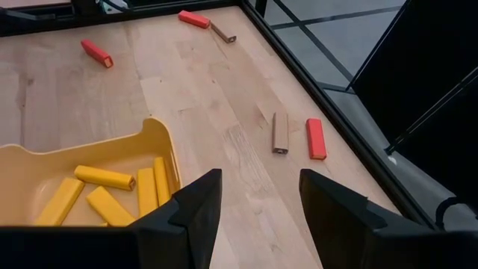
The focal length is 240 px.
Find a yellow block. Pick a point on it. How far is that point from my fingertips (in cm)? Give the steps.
Where the fingertips would meet: pixel (263, 176), depth ≈ 10.9 cm
Yellow block: pixel (55, 211), depth ≈ 29.3 cm
Forward = object depth − fingertip depth = 29.3 − 10.9 = 18.4 cm
Right of the fingertips ≈ -23.8 cm
Down from the fingertips ≈ 7.5 cm
Total distance = √(forward² + right² + down²) = √(18.4² + (-23.8)² + 7.5²) = 31.0 cm
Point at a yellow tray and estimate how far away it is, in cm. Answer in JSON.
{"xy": [33, 172], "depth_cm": 30.6}
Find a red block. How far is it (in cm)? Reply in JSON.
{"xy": [317, 153], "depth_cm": 38.4}
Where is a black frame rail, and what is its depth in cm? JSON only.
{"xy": [57, 17], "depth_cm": 51.4}
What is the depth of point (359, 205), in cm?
6.9
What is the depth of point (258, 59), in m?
0.527
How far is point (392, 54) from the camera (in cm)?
134.7
